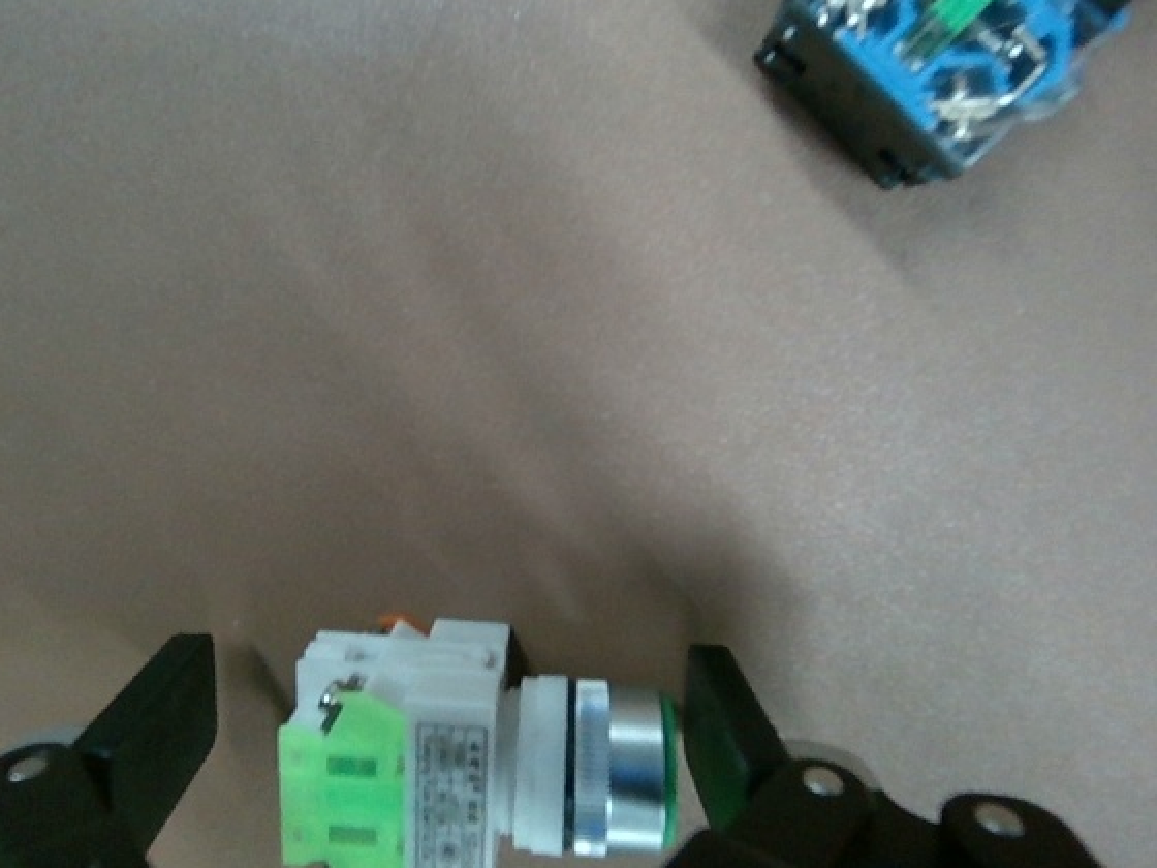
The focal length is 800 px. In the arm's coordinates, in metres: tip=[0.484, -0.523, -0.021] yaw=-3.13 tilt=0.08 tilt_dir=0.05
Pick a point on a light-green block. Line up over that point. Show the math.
Light-green block: pixel (346, 788)
Spot straight below the gripper: (452, 689)
Gap right in the image: about -0.010 m
Gap up in the image: about 0.005 m, after correcting for the viewing angle (in raw pixels, the point is below the landing spot)
Image right, in the arm's axes = (cos(yaw), sin(yaw)) = (cos(-3.13), sin(-3.13)) = (-1.000, -0.012)
Image up, in the arm's axes = (-sin(yaw), cos(yaw)) = (0.012, -1.000)
Move = gap right * image right + gap up * image up = -0.010 * (-1.000, -0.012) + 0.005 * (0.012, -1.000) = (0.010, -0.005) m
New position = tip + move = (0.484, -0.523) + (0.010, -0.005) = (0.494, -0.528) m
Length of the move = sqrt(0.010^2 + (-0.005)^2) = 0.011 m
Lined up before moving (within 0.02 m)? 0.011 < 0.02, so yes
